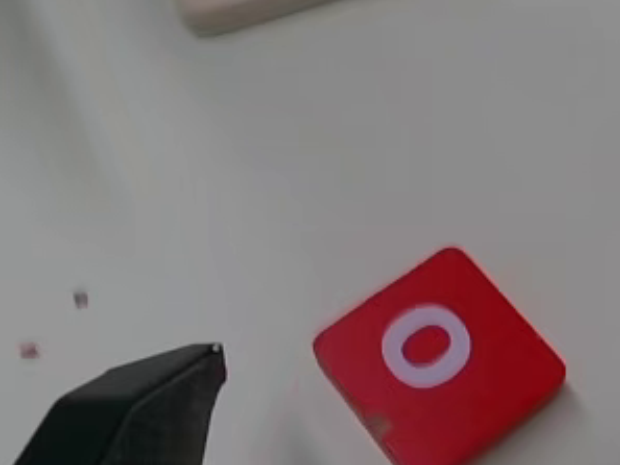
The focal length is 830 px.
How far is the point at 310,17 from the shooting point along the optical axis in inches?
7.62

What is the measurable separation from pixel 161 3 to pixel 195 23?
16mm

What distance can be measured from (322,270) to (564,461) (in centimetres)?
5.8

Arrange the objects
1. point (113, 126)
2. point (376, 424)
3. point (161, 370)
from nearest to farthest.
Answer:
point (161, 370)
point (376, 424)
point (113, 126)

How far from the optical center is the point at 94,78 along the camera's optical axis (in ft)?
0.63

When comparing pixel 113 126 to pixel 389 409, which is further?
pixel 113 126

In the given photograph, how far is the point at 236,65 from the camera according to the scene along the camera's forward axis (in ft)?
0.62

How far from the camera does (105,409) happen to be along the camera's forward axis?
0.251ft

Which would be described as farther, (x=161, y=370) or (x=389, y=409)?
(x=389, y=409)

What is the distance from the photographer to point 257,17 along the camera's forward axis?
192 millimetres

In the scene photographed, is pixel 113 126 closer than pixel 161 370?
No

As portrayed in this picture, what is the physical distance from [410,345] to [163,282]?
2.14 inches

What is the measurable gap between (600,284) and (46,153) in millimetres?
117

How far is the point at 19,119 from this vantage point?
0.19 meters

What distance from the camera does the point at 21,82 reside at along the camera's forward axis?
19.3 centimetres

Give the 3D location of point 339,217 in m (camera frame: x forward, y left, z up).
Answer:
(0.167, -0.006, 0.003)

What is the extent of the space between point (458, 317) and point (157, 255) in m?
0.06

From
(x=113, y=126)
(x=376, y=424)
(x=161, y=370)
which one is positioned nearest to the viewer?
(x=161, y=370)

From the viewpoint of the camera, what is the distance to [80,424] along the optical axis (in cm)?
7.5

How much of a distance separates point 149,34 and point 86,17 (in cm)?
1.5

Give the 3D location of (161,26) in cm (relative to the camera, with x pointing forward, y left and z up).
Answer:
(19.8, 3.3, 4.7)

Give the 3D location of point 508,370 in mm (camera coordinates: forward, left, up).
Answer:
(132, -33, -23)

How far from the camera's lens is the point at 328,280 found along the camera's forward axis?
0.520 ft
